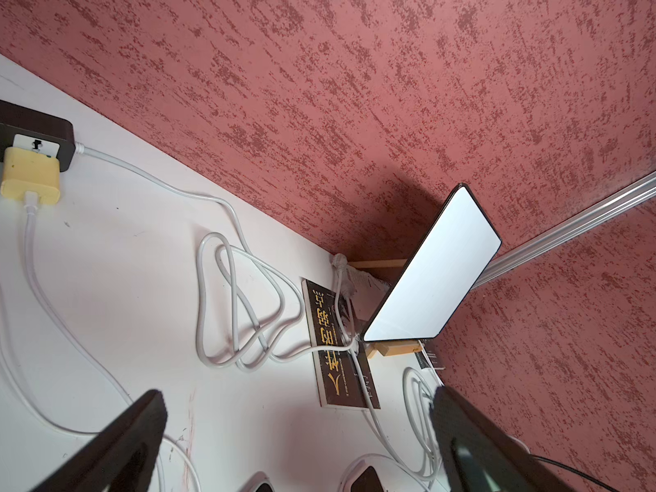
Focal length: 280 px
Q: Give the straight-line distance between the book and the tool tip.
A: About 389 millimeters.
